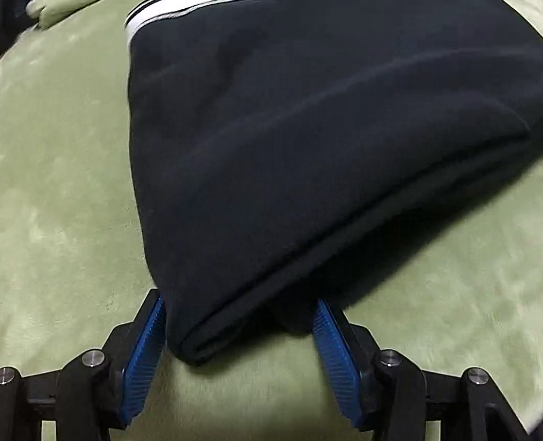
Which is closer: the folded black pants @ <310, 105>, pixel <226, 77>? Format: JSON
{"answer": "folded black pants @ <310, 105>"}

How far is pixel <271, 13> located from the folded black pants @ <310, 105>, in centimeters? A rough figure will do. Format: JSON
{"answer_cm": 12}

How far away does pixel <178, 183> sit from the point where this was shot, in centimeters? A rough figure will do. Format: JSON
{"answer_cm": 13}

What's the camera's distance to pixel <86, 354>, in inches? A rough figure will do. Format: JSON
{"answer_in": 3}

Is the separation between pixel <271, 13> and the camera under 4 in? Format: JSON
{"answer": false}

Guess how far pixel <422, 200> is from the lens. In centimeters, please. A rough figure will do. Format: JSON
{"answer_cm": 12}

